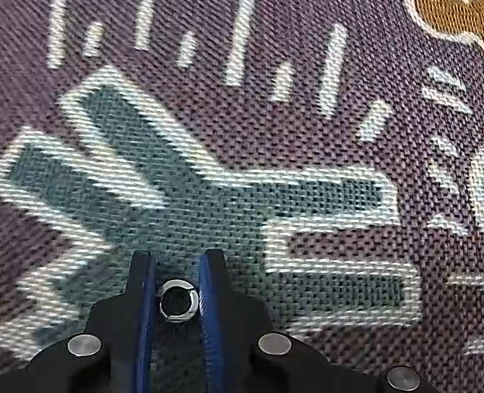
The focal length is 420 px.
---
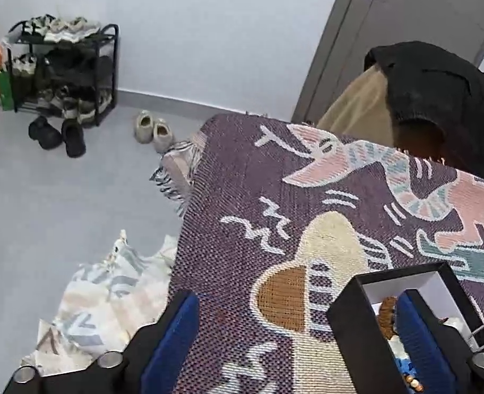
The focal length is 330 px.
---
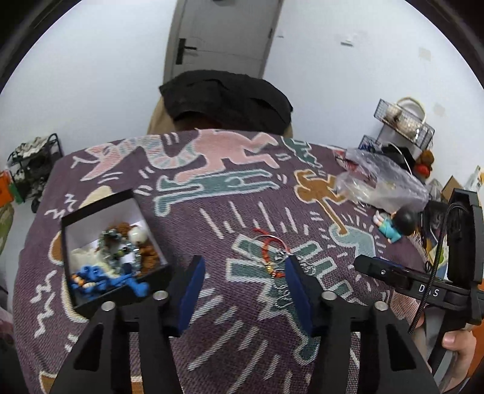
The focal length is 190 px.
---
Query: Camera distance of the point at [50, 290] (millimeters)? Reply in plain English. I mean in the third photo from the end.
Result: Somewhere near 125 mm.
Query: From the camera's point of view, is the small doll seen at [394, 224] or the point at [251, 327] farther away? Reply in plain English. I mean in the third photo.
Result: It would be the small doll seen at [394, 224].
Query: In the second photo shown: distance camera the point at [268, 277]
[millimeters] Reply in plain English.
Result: 271 mm, roughly.
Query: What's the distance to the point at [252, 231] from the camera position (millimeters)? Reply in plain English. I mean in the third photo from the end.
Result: It's roughly 140 mm from the lens.
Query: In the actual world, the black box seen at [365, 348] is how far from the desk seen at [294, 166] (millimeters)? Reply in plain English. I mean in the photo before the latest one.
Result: Looks like 237 mm.
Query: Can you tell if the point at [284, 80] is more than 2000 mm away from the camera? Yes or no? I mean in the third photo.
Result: no
